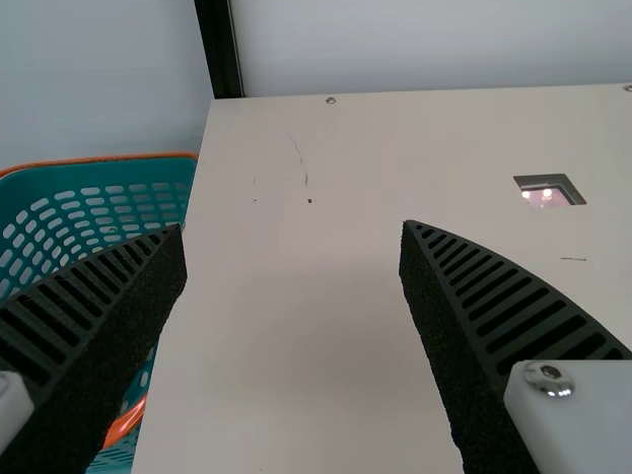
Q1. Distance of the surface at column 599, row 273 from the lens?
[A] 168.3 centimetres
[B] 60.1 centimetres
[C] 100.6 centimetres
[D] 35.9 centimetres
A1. [D]

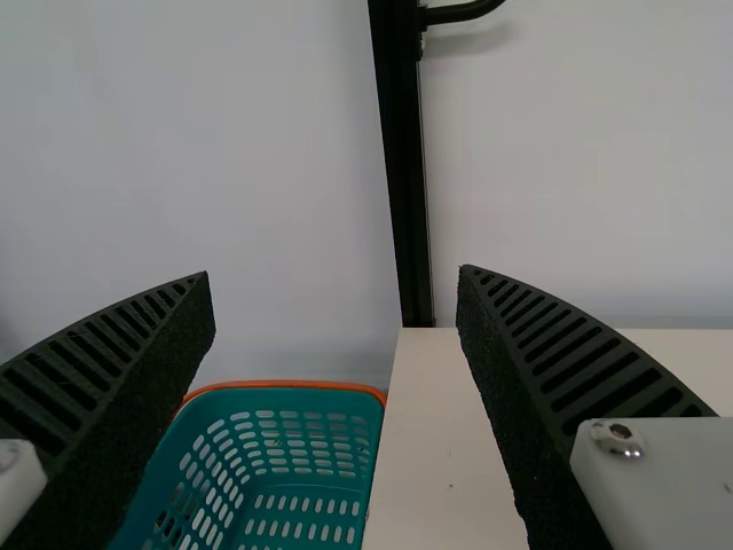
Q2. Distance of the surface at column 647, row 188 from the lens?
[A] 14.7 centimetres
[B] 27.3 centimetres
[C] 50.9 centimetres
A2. [C]

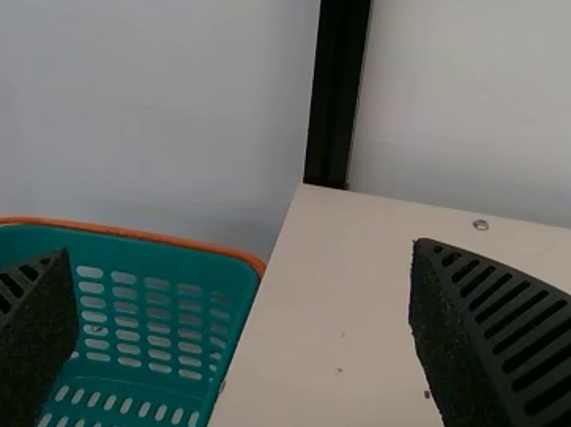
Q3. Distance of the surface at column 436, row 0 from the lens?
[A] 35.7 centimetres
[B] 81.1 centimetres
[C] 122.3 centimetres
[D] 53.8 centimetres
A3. [D]

